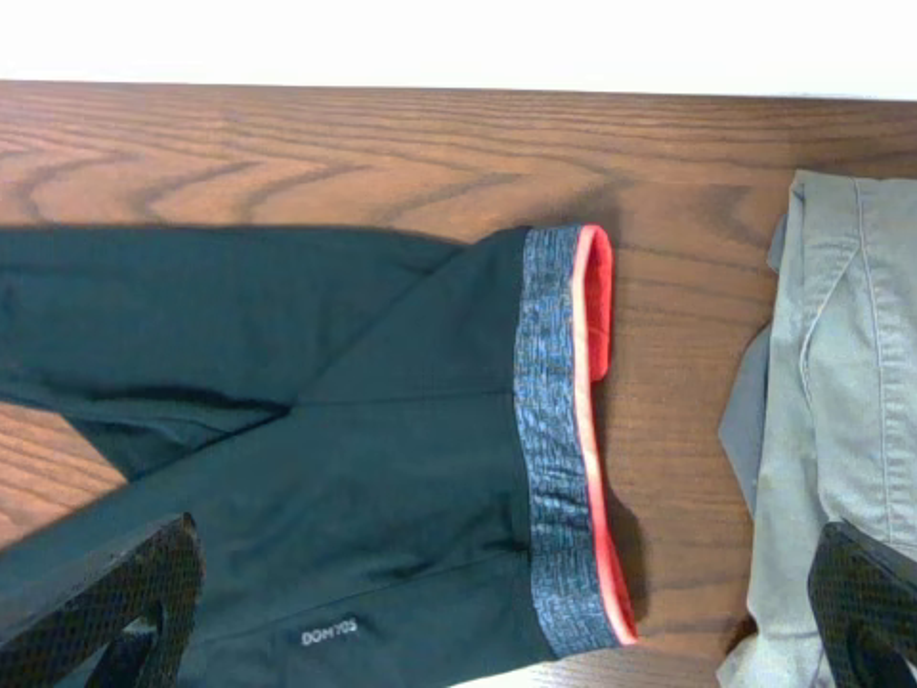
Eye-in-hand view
- i need the depth for the black garment at (x=314, y=379)
Round it.
- From the look of it, the black garment at (x=314, y=379) is 0.43 m from the camera.
- Give the horizontal offset in the image from the fingertips to the black garment at (x=314, y=379). Round it.
- To line the gripper up with the black garment at (x=314, y=379), it needs to move 0.13 m left.
